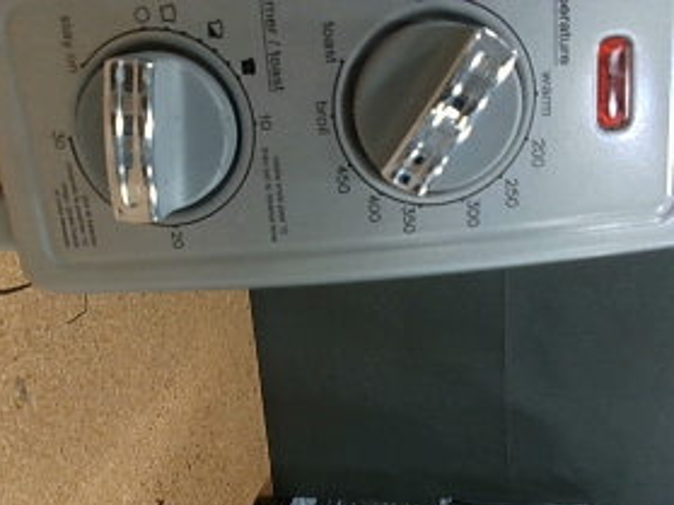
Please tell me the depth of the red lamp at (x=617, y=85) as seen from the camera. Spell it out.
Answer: sixteen centimetres
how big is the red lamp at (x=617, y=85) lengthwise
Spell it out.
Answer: two centimetres
